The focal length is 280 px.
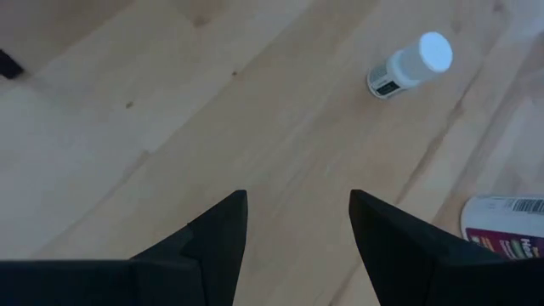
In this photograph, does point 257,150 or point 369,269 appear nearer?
point 369,269

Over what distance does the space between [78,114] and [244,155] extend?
0.391 feet

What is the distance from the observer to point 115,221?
0.186m

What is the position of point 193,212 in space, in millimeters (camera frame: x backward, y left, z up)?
(-203, 60, -42)

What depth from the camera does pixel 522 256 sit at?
0.228 meters

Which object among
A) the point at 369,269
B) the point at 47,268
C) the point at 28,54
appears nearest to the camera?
the point at 47,268

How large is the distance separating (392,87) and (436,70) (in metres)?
0.040

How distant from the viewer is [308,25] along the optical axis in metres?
0.256

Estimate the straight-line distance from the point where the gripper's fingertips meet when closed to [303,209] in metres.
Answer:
0.124

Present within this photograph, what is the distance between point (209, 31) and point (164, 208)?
0.478 feet

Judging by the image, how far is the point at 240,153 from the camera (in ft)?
0.721

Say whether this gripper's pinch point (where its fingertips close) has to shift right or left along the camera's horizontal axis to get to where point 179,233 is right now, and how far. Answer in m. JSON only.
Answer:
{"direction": "left", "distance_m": 0.034}

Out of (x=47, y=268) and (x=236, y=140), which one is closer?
(x=47, y=268)

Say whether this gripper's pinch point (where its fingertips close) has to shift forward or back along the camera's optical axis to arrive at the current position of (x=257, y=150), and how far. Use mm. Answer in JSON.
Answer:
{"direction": "forward", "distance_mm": 115}

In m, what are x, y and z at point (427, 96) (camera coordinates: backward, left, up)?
(-0.290, -0.163, 0.063)

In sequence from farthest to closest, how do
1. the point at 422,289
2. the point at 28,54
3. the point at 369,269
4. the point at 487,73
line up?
the point at 487,73
the point at 28,54
the point at 369,269
the point at 422,289

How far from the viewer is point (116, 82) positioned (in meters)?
0.198

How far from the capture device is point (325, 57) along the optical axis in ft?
0.844

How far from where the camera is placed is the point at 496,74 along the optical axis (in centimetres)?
32.9

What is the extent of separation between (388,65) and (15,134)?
0.927ft

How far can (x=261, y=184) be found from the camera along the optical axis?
22.2 cm

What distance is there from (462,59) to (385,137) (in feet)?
0.500

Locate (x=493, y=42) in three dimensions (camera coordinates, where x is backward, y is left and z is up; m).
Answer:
(-0.334, -0.269, 0.139)

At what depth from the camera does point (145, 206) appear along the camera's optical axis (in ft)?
0.635

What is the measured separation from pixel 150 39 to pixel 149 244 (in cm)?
15.2

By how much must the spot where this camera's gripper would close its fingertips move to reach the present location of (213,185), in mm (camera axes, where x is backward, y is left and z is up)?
(-100, 56, -4)

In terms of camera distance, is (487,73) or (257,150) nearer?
(257,150)
